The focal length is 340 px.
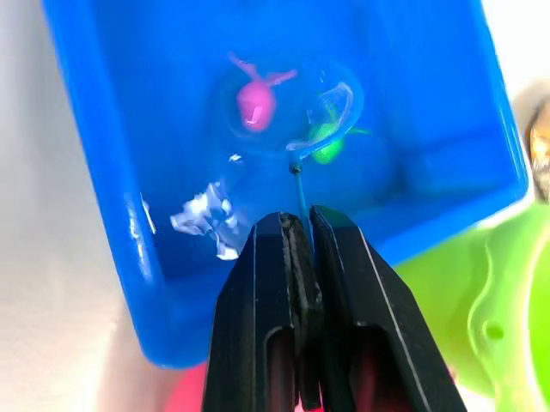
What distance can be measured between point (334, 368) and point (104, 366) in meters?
0.14

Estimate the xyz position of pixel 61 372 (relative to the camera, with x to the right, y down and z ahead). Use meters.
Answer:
(-0.096, 0.076, 0.148)

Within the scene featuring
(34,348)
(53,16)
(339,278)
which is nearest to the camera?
(339,278)

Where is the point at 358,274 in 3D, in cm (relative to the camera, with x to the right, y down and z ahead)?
(1.6, 1.3, 6.3)

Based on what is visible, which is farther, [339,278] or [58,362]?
[58,362]

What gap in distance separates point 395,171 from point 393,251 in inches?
4.01

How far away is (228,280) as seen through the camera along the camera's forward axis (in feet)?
0.21

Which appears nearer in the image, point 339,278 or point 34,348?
point 339,278

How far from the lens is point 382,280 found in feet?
0.21

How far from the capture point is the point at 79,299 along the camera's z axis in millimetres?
154

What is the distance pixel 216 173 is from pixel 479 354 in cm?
15.7

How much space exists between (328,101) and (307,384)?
167mm

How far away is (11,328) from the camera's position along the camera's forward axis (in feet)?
0.47

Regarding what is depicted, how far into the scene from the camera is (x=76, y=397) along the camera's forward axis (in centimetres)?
14.9

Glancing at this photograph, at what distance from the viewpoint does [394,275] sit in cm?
6.5

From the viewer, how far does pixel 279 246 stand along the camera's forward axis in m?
0.07

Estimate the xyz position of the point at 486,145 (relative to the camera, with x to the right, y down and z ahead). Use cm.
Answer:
(11.8, -3.2, 18.6)

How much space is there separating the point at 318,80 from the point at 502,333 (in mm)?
162

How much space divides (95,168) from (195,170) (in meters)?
0.08

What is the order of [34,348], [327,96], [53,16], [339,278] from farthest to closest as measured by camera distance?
[327,96] > [34,348] > [53,16] > [339,278]

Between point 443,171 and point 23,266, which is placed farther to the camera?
point 443,171

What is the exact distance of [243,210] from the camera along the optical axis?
178mm

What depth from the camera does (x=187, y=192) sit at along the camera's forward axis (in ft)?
0.55
